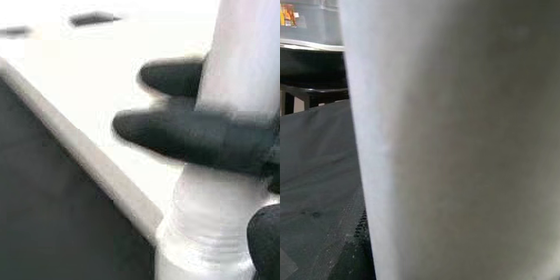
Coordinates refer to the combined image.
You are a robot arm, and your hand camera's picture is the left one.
The spot at column 278, row 218 closer than the spot at column 262, row 144? Write 1 for yes and 0 for no.
1
The spot at column 70, row 201 closer than the white leg near column 255, row 49? Write 1 for yes and 0 for no.
0
The spot at column 251, row 158 closer than the spot at column 58, row 244? Write 1 for yes and 0 for no.
1
The spot at column 29, row 177 closer than the spot at column 182, row 261? Write 1 for yes and 0 for no.
0
Tell me the distance between the spot at column 29, row 177 and the white leg near column 255, row 49.
0.240 m
Work out how far the spot at column 182, row 261 is from the spot at column 58, row 244.
0.098 m
